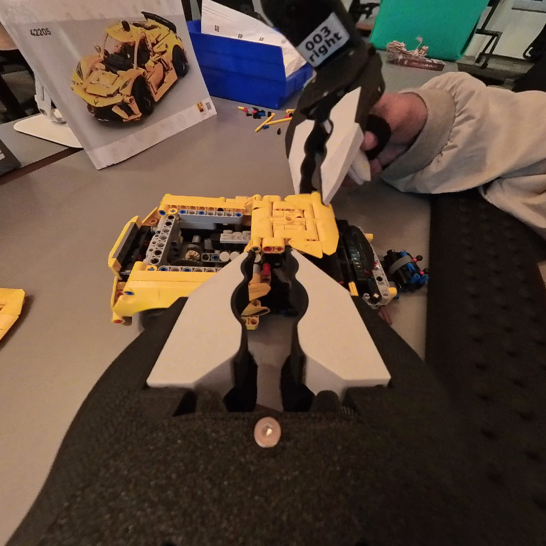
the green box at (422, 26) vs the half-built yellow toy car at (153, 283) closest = half-built yellow toy car
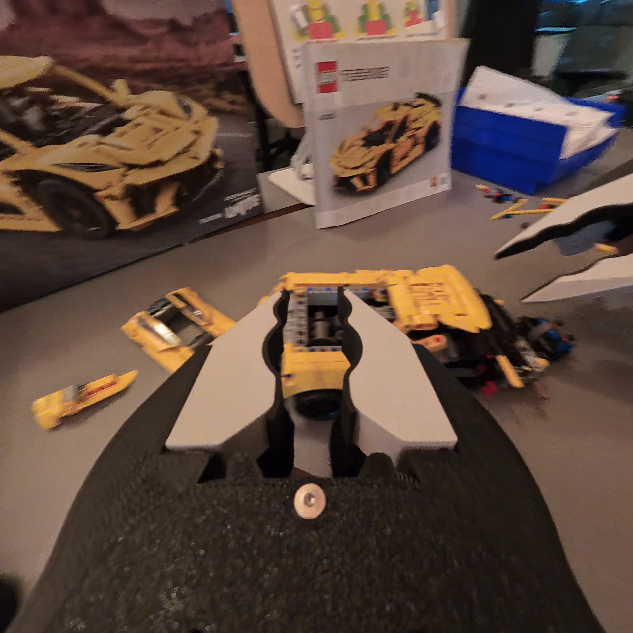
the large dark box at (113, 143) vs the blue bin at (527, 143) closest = large dark box
